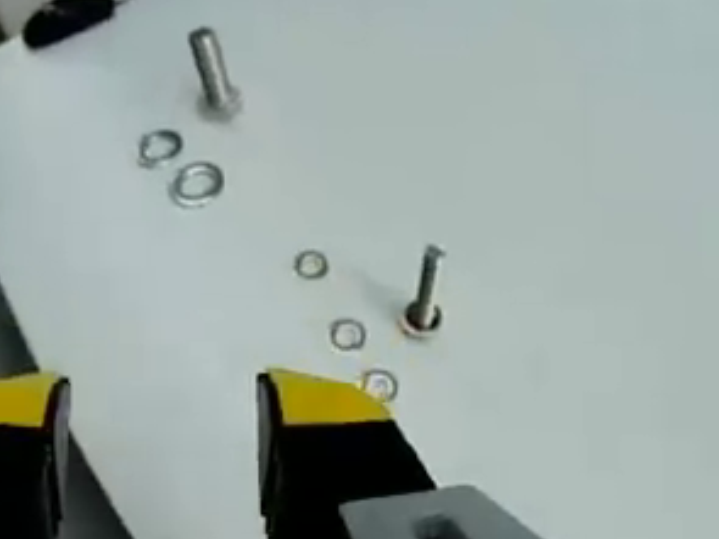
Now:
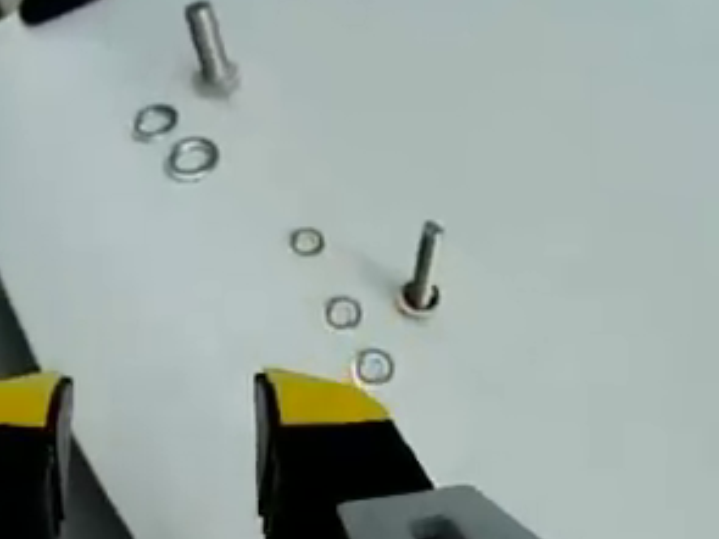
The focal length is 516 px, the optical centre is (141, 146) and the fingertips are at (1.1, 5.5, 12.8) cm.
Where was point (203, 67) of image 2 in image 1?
[207, 92]
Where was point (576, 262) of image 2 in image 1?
[575, 277]
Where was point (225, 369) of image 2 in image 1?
[228, 381]
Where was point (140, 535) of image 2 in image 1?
out of view
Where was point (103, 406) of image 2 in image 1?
[102, 411]
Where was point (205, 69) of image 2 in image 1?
[209, 94]
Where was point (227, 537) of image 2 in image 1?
out of view
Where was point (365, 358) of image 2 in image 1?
[369, 378]
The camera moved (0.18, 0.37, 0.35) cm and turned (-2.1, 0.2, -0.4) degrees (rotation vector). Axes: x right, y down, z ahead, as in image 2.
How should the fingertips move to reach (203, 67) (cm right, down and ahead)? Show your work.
Same point in image 1: (207, 92)
Lens distortion: small
Without the rotation = (207, 92) rotated by (2.1, -0.2, 0.4) degrees = (206, 73)
Shift in y = 73 − 67 = 6 px, too small to triangulate
Depth by eye ≈ 35.7 cm
Right of the camera ≈ 4.4 cm
Down from the camera ≈ -5.6 cm
From the fingertips = (right, down, depth) − fingertips = (4.4, -5.6, 35.7) − (1.1, 5.5, 12.8) = (3.3, -11.1, 22.9) cm
Between the fingers? no
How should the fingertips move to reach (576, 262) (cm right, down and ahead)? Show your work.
Same point in image 1: (575, 277)
Lens distortion: too large to triangulate
Depth by eye ≈ 18.3 cm
Right of the camera ≈ 21.6 cm
Down from the camera ≈ 5.8 cm
From the fingertips = (right, down, depth) − fingertips = (21.6, 5.8, 18.3) − (1.1, 5.5, 12.8) = (20.5, 0.3, 5.5) cm
Between the fingers? no
